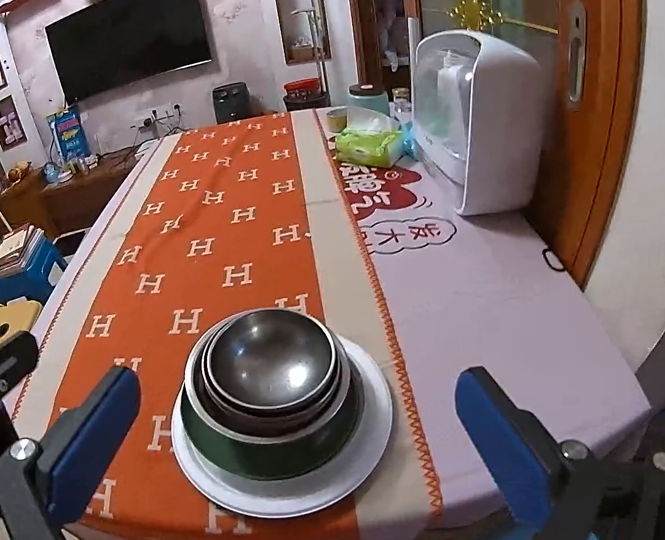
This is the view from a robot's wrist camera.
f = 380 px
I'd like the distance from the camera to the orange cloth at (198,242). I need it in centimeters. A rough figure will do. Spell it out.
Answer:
sixty-four centimetres
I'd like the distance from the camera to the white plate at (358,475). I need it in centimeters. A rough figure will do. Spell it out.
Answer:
thirty-one centimetres
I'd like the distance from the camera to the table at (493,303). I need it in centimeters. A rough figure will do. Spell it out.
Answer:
forty-seven centimetres
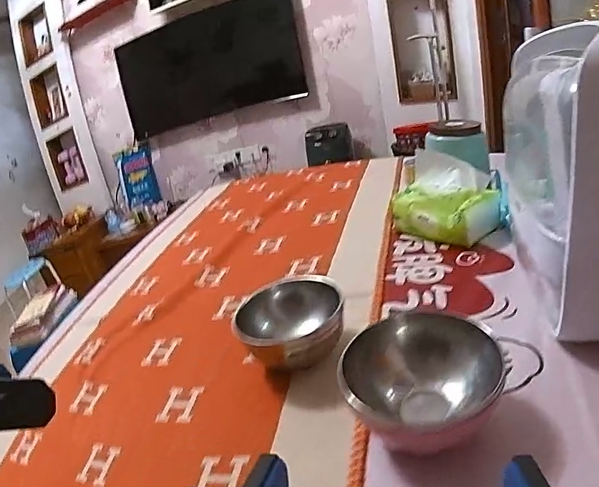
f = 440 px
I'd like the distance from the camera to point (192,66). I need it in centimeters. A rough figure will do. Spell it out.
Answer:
two hundred thirty-one centimetres
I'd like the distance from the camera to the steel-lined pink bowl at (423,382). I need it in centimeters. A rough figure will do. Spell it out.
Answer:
thirty-two centimetres
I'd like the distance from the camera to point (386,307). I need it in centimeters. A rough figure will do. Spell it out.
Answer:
forty-nine centimetres
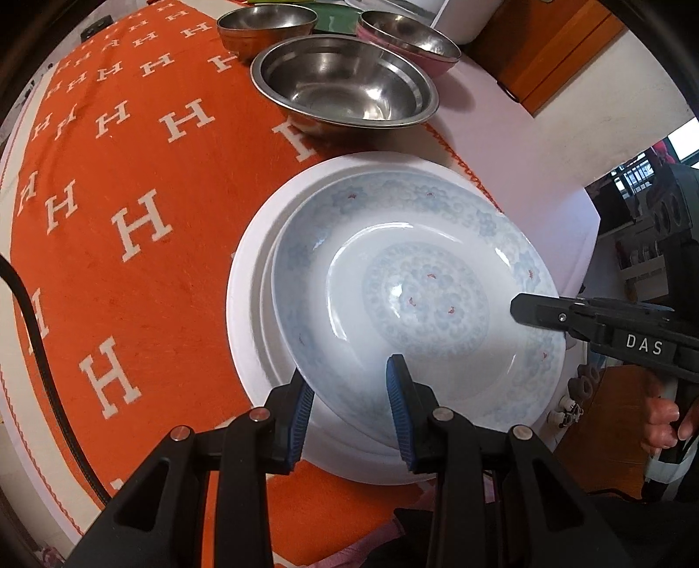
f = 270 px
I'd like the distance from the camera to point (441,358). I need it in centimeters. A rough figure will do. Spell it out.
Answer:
fourteen centimetres
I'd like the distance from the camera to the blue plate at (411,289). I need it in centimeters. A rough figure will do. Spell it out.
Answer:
fifteen centimetres
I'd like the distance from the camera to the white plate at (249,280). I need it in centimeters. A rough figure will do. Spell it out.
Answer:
fourteen centimetres
